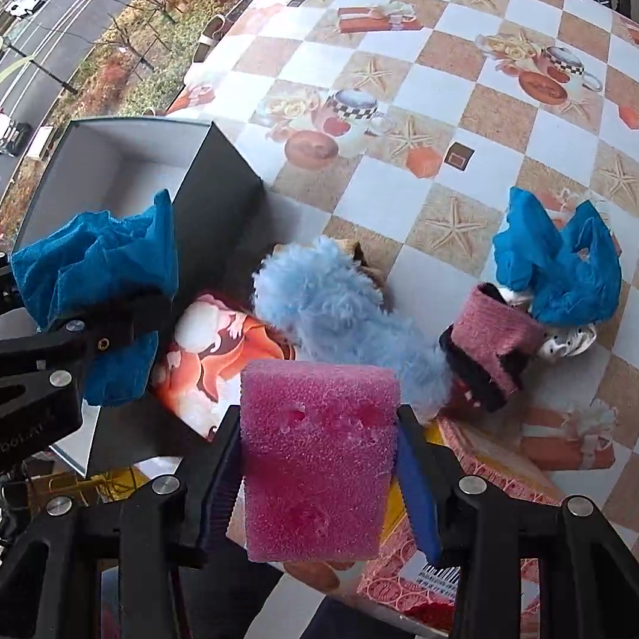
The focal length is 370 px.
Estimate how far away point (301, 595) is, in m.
0.828
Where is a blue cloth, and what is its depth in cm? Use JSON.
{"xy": [99, 258], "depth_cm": 11.8}
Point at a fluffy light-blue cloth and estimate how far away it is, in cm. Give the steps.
Pixel: (314, 294)
Endpoints: (268, 257), (447, 400)
Size in pixels = sqrt((447 - 268)**2 + (400 - 257)**2) = 229 px
Physical size ~ 12.9 cm
Distance from the camera = focal length * physical size / size in pixels = 370 * 12.9 / 229 = 20.8 cm
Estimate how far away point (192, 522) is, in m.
0.065
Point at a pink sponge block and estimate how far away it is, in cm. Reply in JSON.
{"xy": [317, 424], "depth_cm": 10.1}
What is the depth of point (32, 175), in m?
2.331
